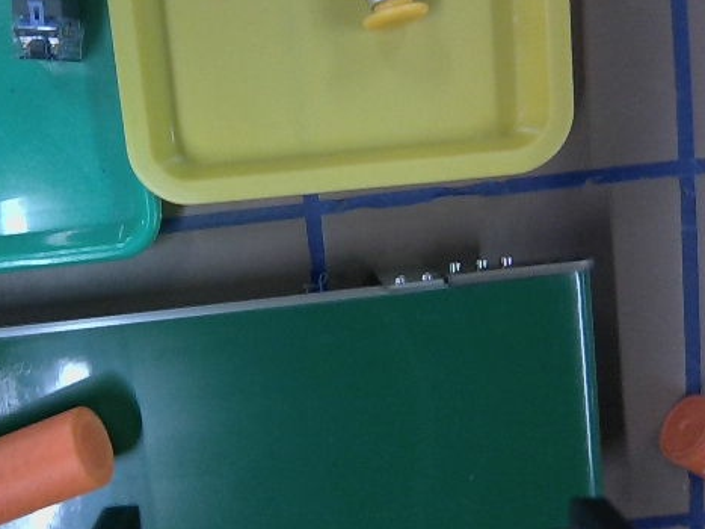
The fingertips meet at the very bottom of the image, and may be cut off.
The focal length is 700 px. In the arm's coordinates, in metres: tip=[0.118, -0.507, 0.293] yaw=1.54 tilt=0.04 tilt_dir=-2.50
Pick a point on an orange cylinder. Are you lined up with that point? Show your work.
Orange cylinder: at (56, 460)
Spot straight below the gripper: (333, 336)
Offset right in the picture: about -0.152 m
Offset up in the picture: about -0.063 m
Picture right, in the arm's axes = (cos(yaw), sin(yaw)) = (cos(1.54), sin(1.54)) = (0.031, 1.000)
Picture up, in the arm's axes = (-sin(yaw), cos(yaw)) = (-1.000, 0.031)
Move = offset right * picture right + offset up * picture up = -0.152 * (0.031, 1.000) + (-0.063) * (-1.000, 0.031) = (0.058, -0.154) m
New position = tip + move = (0.118, -0.507) + (0.058, -0.154) = (0.176, -0.661) m
Length of the move = sqrt(0.058^2 + (-0.154)^2) = 0.165 m
Lined up (within 0.02 m)? 0.165 >= 0.02, so no
